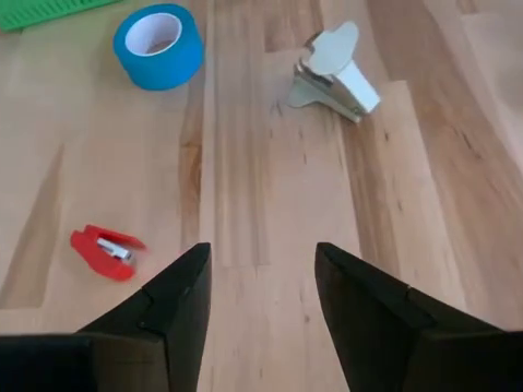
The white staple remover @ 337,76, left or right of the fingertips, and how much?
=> right 4.5cm
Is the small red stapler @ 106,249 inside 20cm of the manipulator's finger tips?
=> yes
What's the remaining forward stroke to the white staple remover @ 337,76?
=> 10.9cm
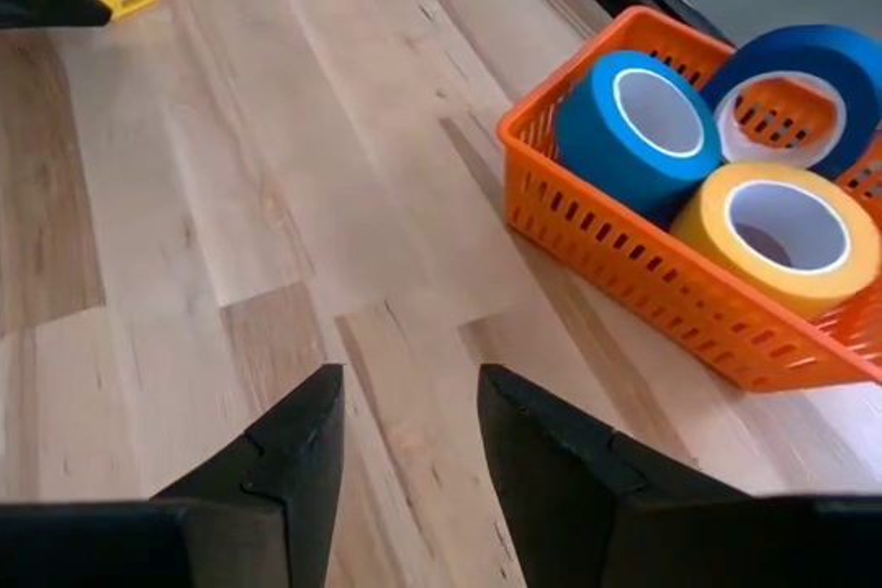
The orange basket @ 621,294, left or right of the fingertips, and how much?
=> right 9.5cm
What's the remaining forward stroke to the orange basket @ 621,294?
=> 11.4cm
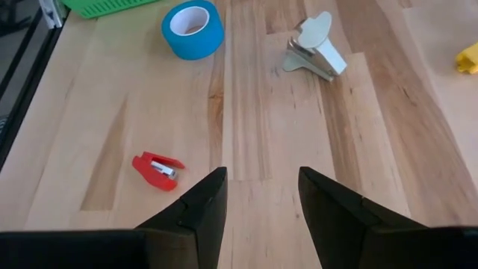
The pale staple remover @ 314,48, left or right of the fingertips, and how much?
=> right 4.5cm
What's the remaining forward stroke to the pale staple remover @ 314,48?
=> 11.1cm
